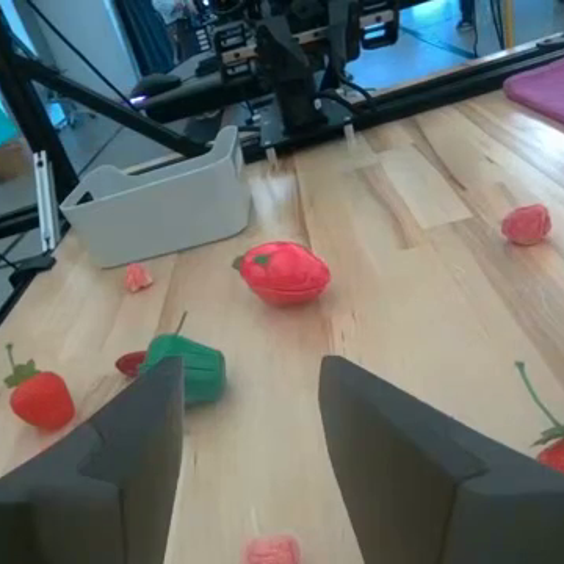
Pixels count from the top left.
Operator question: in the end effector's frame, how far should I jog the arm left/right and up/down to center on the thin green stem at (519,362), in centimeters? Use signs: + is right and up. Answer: (15.9, -8.2)
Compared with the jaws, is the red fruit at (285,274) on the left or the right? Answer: right
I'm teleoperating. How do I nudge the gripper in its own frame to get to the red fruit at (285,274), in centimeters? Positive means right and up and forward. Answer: (4.3, -6.7, 25.2)
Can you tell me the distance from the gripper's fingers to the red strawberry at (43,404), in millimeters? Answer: 283
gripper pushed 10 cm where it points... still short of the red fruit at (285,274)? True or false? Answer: true
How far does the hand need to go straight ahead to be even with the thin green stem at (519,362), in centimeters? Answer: 15.0
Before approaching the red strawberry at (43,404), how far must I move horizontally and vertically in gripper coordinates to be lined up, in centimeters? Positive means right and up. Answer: (-12.9, -14.6)
